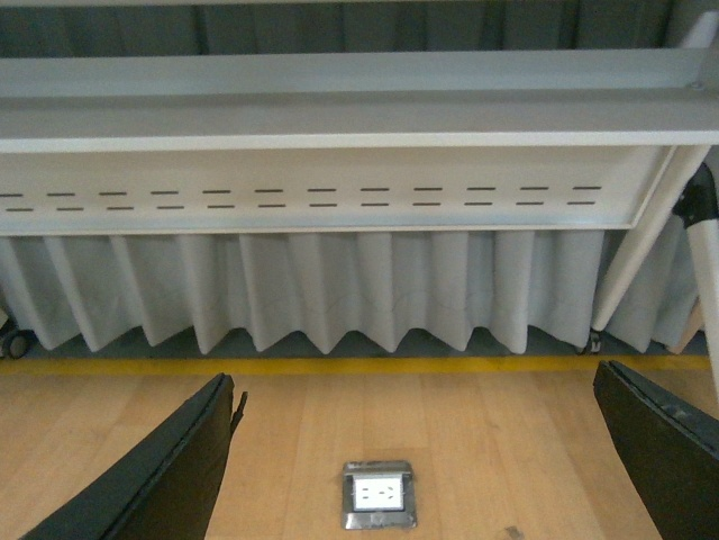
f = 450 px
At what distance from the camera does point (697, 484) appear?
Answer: 72 mm
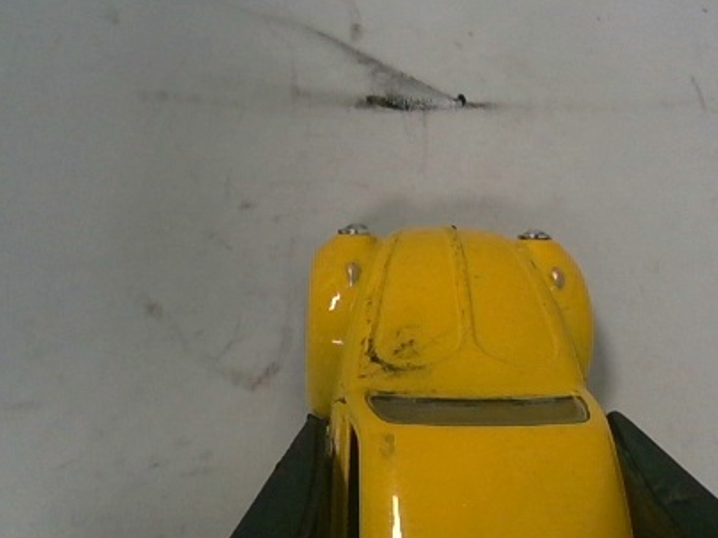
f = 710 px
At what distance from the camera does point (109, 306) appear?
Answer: 127 mm
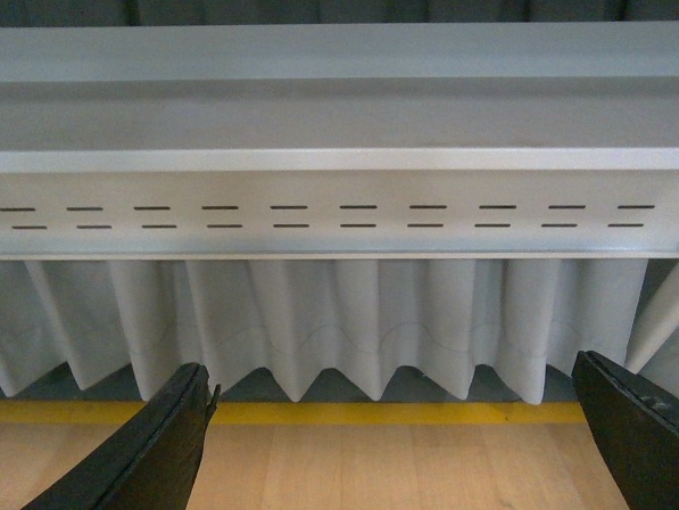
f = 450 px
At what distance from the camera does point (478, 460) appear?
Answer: 715 mm
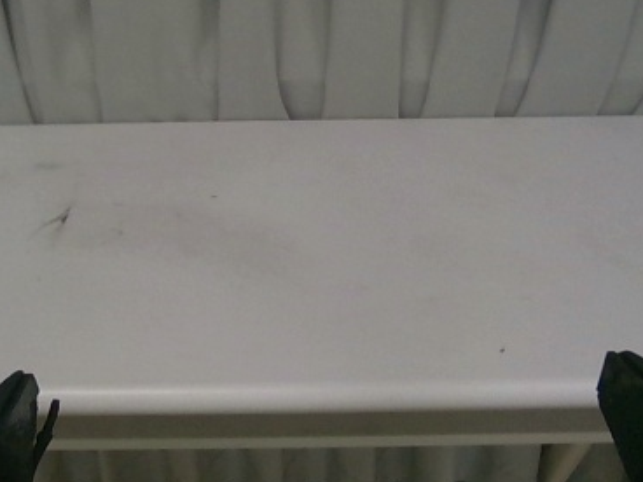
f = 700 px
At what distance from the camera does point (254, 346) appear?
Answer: 487 mm
